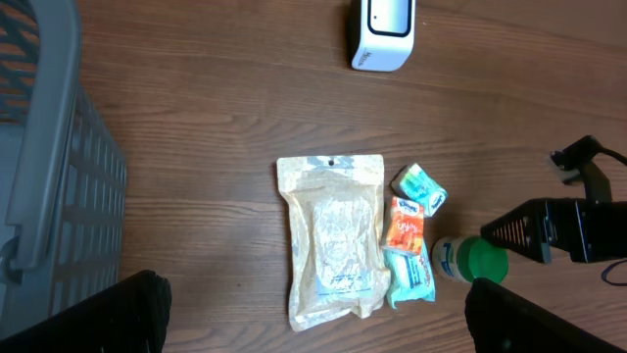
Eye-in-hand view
Report the 3D vector pointing from the gripper's fingertips to the green lid. Axes: x right, y down, z forward. Units: centimetres.
=> (22.2, 7.3, 32.2)
